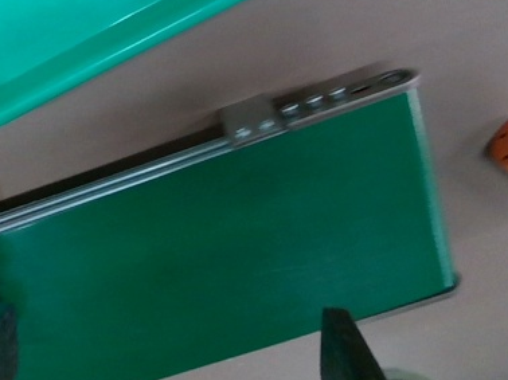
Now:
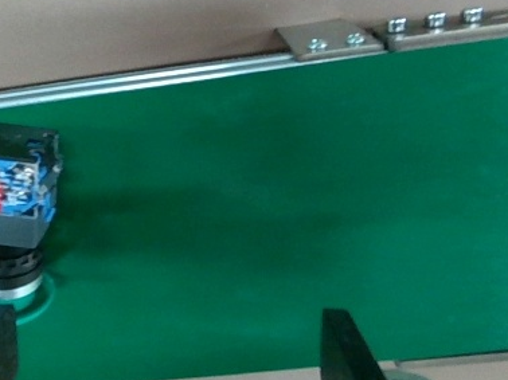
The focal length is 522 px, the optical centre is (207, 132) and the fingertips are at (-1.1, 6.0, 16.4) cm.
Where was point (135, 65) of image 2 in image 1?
[125, 154]
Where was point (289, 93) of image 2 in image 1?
[229, 169]
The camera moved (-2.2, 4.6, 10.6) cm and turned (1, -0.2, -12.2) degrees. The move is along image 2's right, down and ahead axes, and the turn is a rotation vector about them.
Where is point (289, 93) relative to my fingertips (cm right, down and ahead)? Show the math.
Same point in image 1: (229, 169)
Lens distortion: small
With the camera's turn undone = (229, 169) rotated by (-1, 0.2, 12.2) degrees = (222, 182)
Parallax in y = 182 - 93 = 89 px
Pixels from centre = 182 - 132 = 50 px
Depth = (focal length · move down - pixels from centre · move ahead) / parallax = (522 · 4.6 - 50 · 10.6) / 89 = (2401.2 - 530) / 89 = 1871.2 / 89 = 21.0 cm
Right of the camera = (x - centre x) · depth / focal length = (289 - 207) · 21.0 / 522 = 3.3 cm
Down from the camera = (y - centre y) · depth / focal length = (93 - 132) · 21.0 / 522 = -1.6 cm
Offset = (right, down, depth) - fingertips = (3.3, -1.6, 21.0) - (-1.1, 6.0, 16.4) = (4.4, -7.6, 4.6) cm
Between the fingers? no
